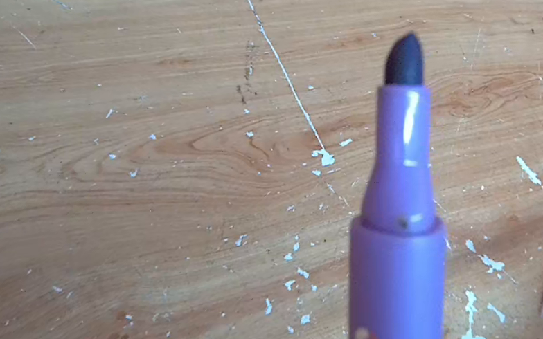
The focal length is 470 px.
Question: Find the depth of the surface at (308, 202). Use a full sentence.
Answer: Measured from the camera, the surface at (308, 202) is 334 millimetres away.

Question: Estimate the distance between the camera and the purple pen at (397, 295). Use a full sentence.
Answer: The scene depth at the purple pen at (397, 295) is 65 millimetres.

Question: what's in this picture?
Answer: an uncapped purple marker with a dark tip stands upright in front of a scratched, wood-look surface.

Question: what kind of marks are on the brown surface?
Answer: pale scratches and chips over wood grain

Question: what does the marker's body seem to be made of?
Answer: it looks like smooth, shiny plastic.

